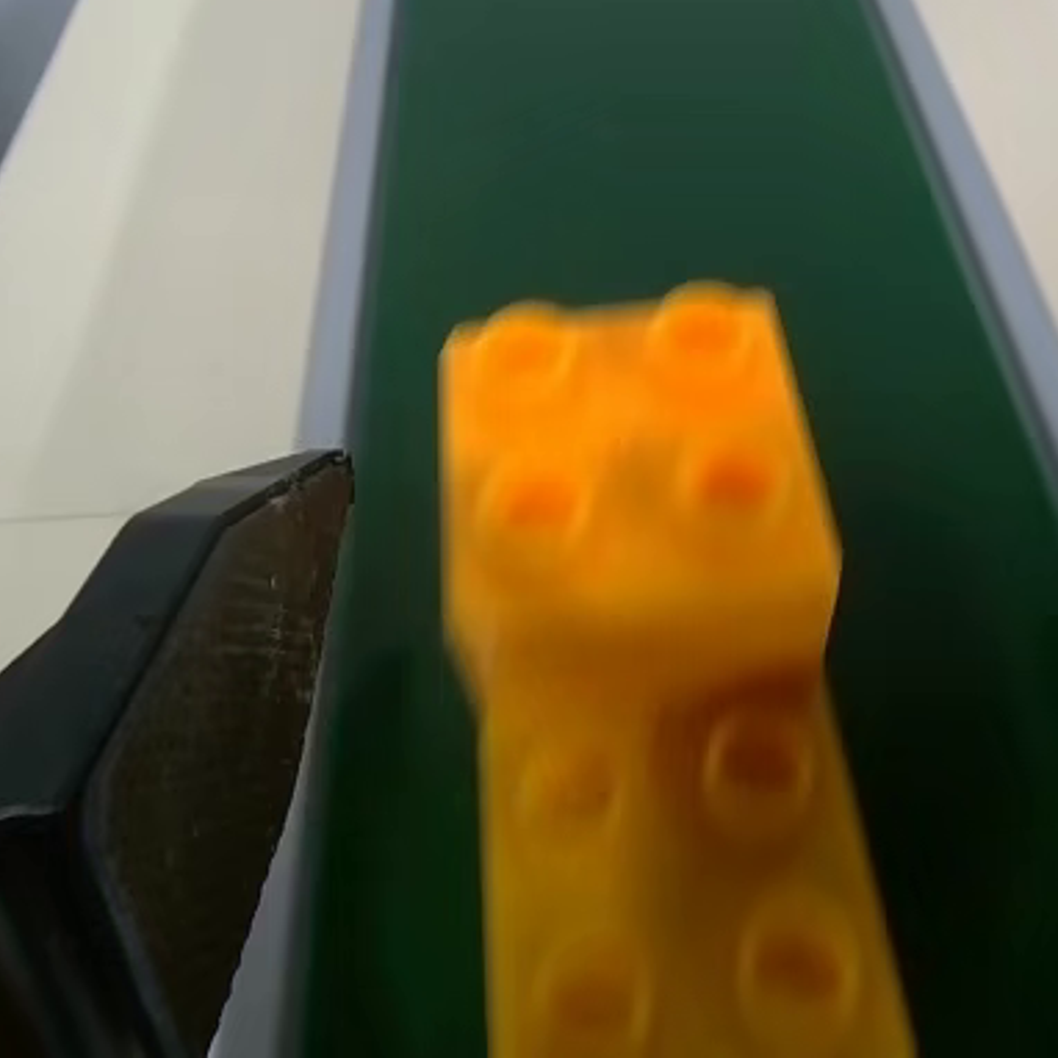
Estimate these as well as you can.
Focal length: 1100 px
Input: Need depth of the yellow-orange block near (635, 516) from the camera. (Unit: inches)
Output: 3.6 inches.
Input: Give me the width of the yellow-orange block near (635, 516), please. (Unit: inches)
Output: 1.2 inches.
